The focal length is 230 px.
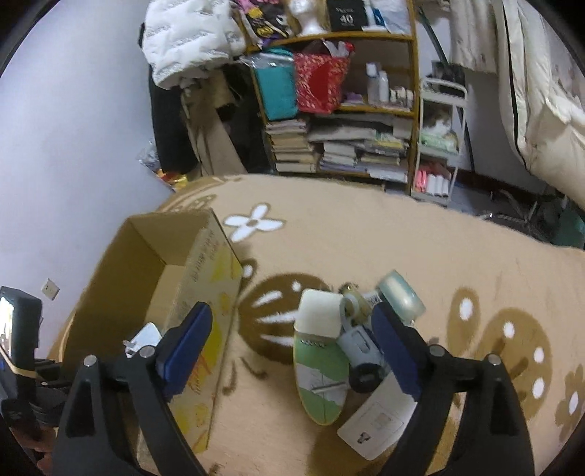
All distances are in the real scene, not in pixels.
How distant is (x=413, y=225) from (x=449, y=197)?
748 millimetres

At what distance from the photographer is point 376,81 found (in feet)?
2.352

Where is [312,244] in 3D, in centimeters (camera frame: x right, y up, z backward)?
(2.7, -0.2, -31.6)

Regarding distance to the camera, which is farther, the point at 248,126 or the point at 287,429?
the point at 248,126

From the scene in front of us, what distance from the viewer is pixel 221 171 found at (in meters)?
1.101

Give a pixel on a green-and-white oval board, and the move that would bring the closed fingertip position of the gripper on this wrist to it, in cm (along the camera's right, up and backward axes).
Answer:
(320, 381), offset (2.6, -9.9, -6.2)

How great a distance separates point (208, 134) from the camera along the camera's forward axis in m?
0.950

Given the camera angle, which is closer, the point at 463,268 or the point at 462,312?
the point at 462,312

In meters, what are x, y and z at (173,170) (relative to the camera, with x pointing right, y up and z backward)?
(-0.601, 0.364, -0.982)

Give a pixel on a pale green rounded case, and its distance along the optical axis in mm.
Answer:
[400, 297], 197 mm

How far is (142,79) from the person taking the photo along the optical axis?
0.756 m

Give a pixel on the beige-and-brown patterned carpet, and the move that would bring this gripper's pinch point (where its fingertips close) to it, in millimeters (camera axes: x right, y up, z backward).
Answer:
(366,238), offset (104, 43, -181)

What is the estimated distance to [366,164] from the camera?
38.31 inches

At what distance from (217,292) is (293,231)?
15.7 centimetres

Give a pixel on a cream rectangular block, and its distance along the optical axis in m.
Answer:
(317, 311), 0.221 m

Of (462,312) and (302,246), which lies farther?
(302,246)

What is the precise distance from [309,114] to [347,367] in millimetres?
1005

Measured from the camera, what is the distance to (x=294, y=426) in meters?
0.166

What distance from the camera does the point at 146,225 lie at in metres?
0.247

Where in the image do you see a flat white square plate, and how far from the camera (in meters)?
[377,421], 0.137 meters

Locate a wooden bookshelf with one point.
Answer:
(413, 114)

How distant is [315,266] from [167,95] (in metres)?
0.996

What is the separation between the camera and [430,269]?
0.838 feet
